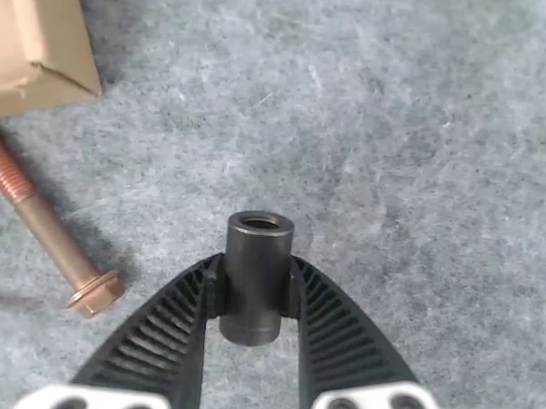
Please tell me the depth of the sleeve at [253, 315] as seen from the camera. In cm, please. Roughly is fine.
about 12 cm
Range to point [319, 177], in cm? Roughly is fine.
about 15 cm
Does point [265, 178] lie beyond 6 cm of the camera?
yes
Where along the depth axis is point [39, 166], counting from the camera, in cm? Roughly is fine.
about 15 cm
Point [39, 166] to point [319, 177], how far, in cm? Roughly is fine.
about 10 cm
Measure the straight-line distance from the sleeve at [253, 315] to point [265, 178]. In cm, please. Roughly is fine.
about 5 cm
Tell me the distance between point [500, 203] and point [402, 175]. In cm, please. Roughly is fine.
about 4 cm
distance from camera to point [402, 175], in cm? Roughly is fine.
about 15 cm
